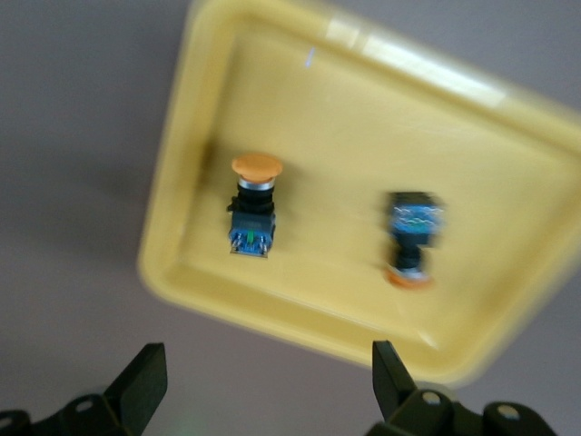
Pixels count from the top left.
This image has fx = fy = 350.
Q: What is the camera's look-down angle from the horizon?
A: Approx. 64°.
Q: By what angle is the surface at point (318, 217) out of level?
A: Approx. 0°.
